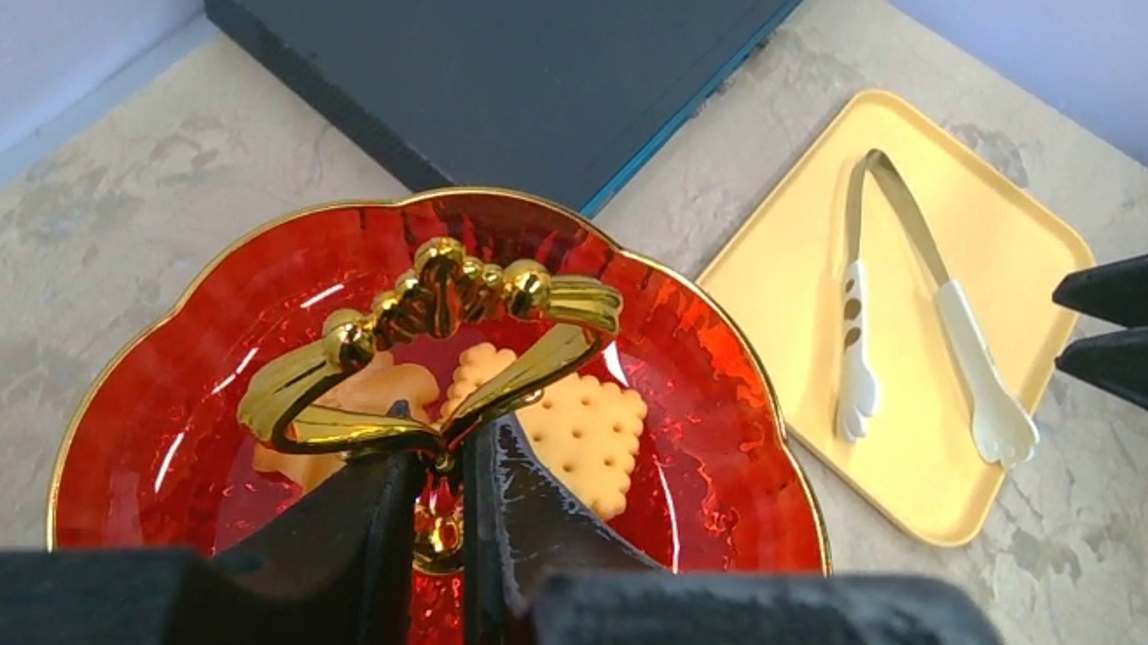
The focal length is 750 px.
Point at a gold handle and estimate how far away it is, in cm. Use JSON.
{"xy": [453, 292], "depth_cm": 12.4}
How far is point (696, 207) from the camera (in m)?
0.521
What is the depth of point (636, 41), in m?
0.520
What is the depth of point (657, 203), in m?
0.515
